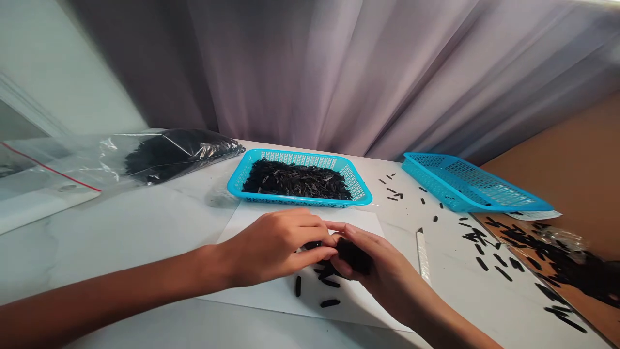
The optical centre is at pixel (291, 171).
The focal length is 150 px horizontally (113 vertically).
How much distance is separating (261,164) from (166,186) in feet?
0.713

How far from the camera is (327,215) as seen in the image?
0.318 metres

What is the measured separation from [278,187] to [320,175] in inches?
5.07

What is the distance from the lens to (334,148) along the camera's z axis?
59.5 cm

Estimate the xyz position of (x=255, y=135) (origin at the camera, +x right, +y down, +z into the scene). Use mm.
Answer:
(-146, -191, 606)

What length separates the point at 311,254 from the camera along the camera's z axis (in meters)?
0.166

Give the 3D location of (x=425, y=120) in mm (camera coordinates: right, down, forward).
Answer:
(368, -185, 417)

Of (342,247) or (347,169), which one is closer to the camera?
(342,247)

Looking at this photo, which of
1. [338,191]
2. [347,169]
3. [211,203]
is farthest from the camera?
[347,169]

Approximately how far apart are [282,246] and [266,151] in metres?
0.326

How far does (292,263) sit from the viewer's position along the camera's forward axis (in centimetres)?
15.0

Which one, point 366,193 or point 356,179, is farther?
point 356,179

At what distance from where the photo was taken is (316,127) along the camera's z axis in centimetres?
49.3

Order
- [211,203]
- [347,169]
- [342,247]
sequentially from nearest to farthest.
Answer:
[342,247] < [211,203] < [347,169]

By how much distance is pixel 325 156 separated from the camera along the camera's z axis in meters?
0.430

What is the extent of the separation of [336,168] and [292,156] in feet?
0.444

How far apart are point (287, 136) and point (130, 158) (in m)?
0.432

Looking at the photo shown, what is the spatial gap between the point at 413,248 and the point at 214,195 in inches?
16.09

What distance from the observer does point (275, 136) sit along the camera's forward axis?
57.6cm

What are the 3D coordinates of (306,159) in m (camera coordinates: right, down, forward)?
(0.043, -0.044, 0.428)

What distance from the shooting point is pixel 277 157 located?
1.388 feet

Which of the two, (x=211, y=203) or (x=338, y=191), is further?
(x=338, y=191)

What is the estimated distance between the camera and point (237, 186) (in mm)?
302
